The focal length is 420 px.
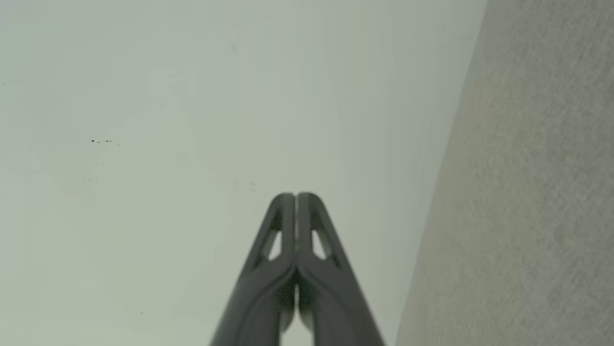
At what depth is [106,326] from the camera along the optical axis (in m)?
0.841

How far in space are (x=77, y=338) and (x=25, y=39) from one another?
2.030ft

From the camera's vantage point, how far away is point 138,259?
0.754 metres

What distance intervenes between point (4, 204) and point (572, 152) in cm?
81.5

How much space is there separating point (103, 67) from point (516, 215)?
577mm

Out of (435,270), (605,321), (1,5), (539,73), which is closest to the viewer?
(605,321)

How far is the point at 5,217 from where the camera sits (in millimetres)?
704

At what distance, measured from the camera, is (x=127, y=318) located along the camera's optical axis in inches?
32.54

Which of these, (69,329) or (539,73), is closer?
(539,73)

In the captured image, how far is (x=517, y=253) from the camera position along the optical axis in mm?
264

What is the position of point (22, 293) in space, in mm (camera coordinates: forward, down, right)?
(796, 239, -566)

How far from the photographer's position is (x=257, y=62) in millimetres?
603

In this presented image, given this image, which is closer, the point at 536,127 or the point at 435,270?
the point at 536,127

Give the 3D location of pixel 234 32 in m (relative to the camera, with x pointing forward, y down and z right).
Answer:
(0.579, -0.197, -0.101)

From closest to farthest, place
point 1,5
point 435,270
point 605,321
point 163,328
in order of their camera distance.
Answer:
point 605,321 < point 435,270 < point 1,5 < point 163,328

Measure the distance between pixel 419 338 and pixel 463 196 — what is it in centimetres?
22.5

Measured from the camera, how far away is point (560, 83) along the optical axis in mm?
224

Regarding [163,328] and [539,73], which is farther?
[163,328]

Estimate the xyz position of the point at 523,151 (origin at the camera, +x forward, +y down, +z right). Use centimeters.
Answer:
(26.0, -1.4, 13.4)

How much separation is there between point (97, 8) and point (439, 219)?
520mm

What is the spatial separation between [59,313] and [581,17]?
96.0 cm

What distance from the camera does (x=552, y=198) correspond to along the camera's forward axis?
22.9 centimetres

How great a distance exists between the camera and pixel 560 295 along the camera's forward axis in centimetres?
22.2
